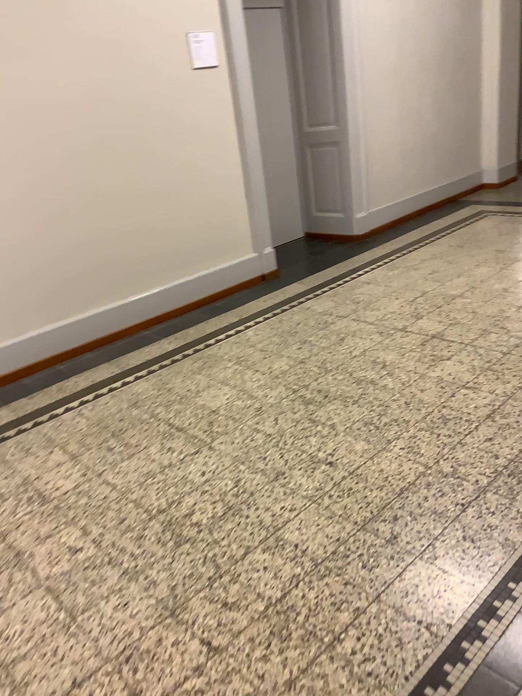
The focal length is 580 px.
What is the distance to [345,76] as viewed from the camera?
15.6 ft

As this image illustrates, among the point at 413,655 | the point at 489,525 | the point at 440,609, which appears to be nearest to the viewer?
the point at 413,655

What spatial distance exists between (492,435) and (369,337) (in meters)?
1.10

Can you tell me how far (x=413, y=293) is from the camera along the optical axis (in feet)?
12.4

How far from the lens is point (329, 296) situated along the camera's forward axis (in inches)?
155

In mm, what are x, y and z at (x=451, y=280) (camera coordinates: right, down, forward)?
(1298, -409, 3920)

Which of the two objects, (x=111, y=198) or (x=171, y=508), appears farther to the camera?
(x=111, y=198)

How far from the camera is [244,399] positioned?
9.03ft

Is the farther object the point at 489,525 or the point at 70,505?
the point at 70,505

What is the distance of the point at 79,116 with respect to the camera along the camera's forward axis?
3.32 meters

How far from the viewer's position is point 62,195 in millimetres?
3354

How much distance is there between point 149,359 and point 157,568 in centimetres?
169

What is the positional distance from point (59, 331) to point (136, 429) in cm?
116

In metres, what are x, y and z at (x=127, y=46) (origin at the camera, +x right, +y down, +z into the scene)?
(-0.79, -1.75, 3.44)

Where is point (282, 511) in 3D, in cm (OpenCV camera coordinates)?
(8, 58, 197)

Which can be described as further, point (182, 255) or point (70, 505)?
point (182, 255)

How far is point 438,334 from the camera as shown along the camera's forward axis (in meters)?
3.14

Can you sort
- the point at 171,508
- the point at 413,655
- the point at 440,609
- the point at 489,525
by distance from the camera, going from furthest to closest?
the point at 171,508 → the point at 489,525 → the point at 440,609 → the point at 413,655

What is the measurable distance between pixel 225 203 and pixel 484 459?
9.09ft

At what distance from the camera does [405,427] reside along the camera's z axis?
236cm

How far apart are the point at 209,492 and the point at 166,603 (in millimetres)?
507

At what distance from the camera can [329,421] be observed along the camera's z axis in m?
2.48

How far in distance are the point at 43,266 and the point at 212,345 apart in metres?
1.08
